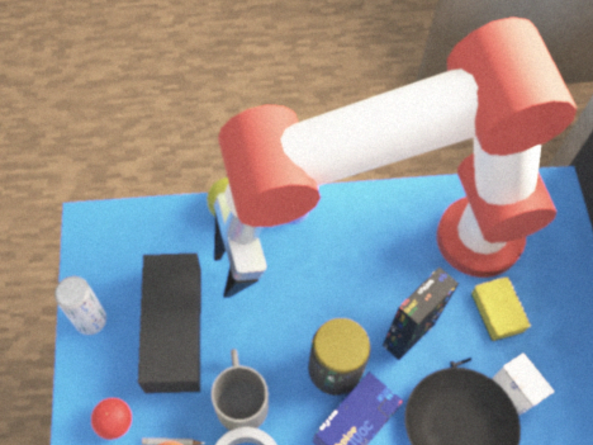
- farther-by point (x=181, y=176) vs the jar at (x=338, y=356): 109 cm
- point (x=55, y=277) vs point (x=325, y=45) closest: point (x=55, y=277)
- Distance (the jar at (x=338, y=356), the box at (x=170, y=323)): 27 cm
- range the sponge at (x=499, y=309) to point (x=325, y=45): 136 cm
